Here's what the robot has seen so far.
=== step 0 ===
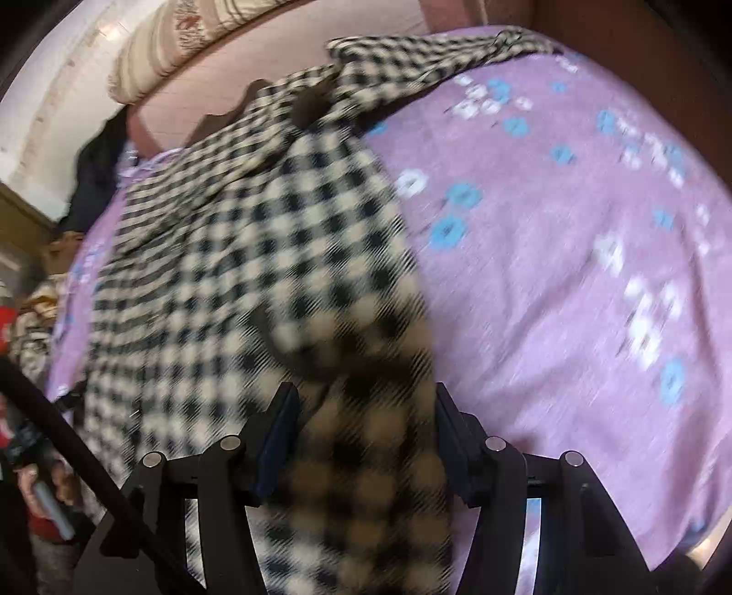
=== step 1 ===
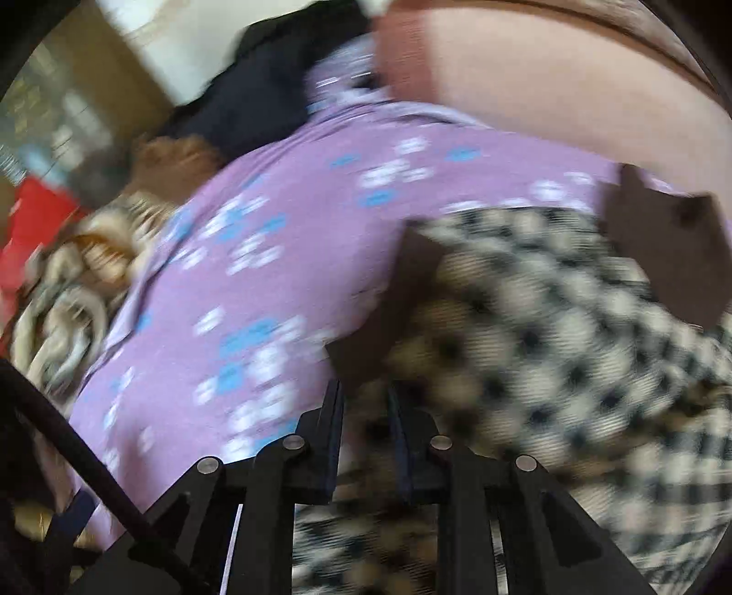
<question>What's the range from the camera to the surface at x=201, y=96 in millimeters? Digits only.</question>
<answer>419</answer>
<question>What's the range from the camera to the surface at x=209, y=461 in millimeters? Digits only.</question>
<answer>67</answer>
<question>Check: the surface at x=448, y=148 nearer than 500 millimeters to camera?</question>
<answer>yes</answer>
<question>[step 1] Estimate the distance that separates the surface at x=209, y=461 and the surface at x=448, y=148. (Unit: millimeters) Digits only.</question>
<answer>322</answer>
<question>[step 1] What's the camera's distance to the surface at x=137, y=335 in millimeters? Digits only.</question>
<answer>267</answer>
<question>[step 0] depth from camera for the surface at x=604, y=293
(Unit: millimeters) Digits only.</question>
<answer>91</answer>
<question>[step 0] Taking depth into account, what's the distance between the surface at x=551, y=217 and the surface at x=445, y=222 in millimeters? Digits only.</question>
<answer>59</answer>
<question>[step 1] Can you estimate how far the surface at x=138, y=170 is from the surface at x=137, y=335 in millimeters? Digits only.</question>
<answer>360</answer>
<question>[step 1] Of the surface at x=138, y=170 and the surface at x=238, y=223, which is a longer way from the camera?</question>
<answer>surface at x=138, y=170</answer>
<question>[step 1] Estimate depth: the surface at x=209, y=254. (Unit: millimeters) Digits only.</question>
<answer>279</answer>
